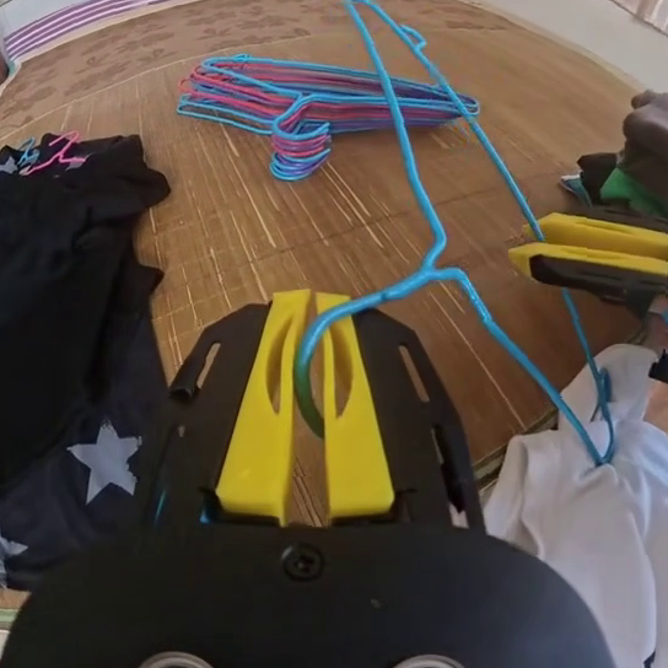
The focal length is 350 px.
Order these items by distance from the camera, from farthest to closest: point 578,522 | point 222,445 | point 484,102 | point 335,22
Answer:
point 335,22 → point 484,102 → point 578,522 → point 222,445

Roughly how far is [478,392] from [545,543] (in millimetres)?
157

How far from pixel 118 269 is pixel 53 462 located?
22.5 centimetres

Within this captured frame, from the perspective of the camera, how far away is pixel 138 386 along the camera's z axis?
0.31 meters

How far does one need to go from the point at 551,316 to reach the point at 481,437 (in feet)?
0.58

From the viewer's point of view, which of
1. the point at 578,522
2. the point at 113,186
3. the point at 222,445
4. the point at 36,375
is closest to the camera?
the point at 222,445

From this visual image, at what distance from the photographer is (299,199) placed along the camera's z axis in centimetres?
43.7

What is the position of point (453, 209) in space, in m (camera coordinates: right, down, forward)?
(0.167, -0.167, 0.441)

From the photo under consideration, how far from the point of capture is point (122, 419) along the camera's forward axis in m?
0.29

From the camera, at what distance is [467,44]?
82.0 centimetres

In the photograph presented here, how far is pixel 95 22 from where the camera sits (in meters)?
0.97

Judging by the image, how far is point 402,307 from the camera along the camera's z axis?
0.36m

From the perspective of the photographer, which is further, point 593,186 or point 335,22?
point 335,22

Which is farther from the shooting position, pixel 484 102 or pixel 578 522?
pixel 484 102

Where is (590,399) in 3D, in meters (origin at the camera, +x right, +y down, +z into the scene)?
(0.256, 0.073, 0.295)

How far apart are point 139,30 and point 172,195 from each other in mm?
1310

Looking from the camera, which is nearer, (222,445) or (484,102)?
(222,445)

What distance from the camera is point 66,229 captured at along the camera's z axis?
340 millimetres

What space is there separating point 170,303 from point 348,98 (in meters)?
0.37

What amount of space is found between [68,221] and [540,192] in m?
0.70

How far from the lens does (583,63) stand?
0.88m

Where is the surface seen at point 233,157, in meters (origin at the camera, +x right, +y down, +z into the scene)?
(-0.156, -0.272, 0.481)

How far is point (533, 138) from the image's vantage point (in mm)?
560
